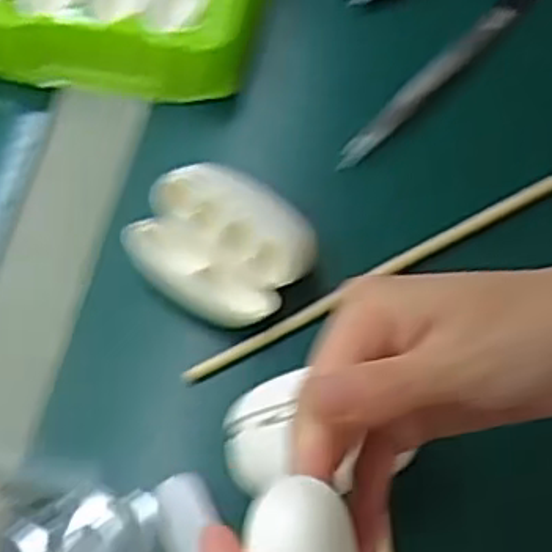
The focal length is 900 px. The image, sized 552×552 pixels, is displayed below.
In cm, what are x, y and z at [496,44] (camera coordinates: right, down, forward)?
(10.2, -10.6, 43.5)

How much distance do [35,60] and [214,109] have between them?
85 mm

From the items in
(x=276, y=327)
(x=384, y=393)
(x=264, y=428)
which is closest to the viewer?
(x=384, y=393)

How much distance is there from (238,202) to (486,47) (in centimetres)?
15.0

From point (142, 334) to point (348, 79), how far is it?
160 mm

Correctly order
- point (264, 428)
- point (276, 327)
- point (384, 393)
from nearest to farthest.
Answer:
point (384, 393) → point (264, 428) → point (276, 327)

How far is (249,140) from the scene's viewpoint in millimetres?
433

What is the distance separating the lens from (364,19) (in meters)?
0.447

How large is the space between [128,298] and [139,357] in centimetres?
2.5

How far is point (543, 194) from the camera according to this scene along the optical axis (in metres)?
0.397

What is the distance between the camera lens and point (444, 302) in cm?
26.7

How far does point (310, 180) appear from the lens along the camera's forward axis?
1.359ft

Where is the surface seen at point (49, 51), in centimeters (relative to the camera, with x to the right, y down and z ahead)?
(-10.3, -10.1, 42.5)

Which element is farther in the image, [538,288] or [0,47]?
[0,47]

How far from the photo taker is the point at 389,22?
17.58 inches

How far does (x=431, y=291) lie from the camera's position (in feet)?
0.892

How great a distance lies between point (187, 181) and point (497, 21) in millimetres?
173

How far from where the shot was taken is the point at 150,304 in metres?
0.377

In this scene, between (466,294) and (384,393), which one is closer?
(384,393)

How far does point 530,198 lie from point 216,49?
0.495 feet

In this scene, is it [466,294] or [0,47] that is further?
[0,47]

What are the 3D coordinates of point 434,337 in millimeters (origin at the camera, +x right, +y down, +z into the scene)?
(45, 18, 256)

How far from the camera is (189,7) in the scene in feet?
1.400
